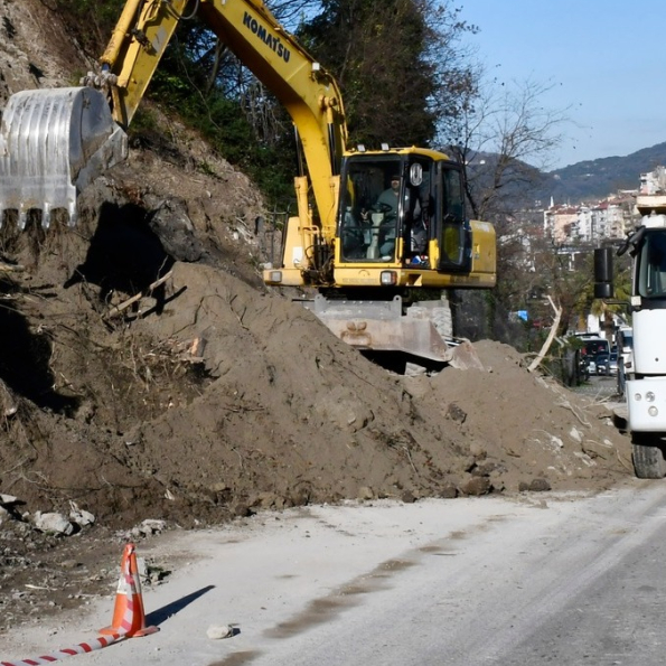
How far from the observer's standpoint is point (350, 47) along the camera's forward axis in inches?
1458

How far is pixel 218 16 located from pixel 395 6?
72.2ft

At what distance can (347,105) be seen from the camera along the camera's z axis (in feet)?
119

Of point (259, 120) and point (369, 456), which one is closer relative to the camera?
point (369, 456)

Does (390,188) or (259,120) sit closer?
(390,188)

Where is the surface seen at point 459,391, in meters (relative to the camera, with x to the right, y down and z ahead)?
(1.50, 0.69, 17.02)

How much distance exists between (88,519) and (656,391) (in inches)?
279

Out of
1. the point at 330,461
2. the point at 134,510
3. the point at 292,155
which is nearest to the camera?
the point at 134,510

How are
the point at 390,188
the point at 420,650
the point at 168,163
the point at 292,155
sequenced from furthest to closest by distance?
the point at 292,155, the point at 168,163, the point at 390,188, the point at 420,650

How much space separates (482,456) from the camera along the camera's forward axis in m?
15.6

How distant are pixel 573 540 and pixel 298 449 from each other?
3152 mm

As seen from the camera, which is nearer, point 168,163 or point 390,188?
point 390,188

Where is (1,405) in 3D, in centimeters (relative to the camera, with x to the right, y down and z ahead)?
(-268, 59, 1131)

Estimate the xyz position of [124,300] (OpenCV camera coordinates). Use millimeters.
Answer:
(-2201, -341, 14800)

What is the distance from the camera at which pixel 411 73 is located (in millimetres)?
37735

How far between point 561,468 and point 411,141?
72.2ft

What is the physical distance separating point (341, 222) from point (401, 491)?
6.12 metres

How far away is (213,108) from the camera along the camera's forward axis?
3140cm

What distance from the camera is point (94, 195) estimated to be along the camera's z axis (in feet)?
51.2

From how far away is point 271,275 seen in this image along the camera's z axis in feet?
63.4

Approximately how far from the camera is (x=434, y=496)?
14.0m

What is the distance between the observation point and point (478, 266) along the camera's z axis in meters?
20.3

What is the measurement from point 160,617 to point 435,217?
11.1 metres
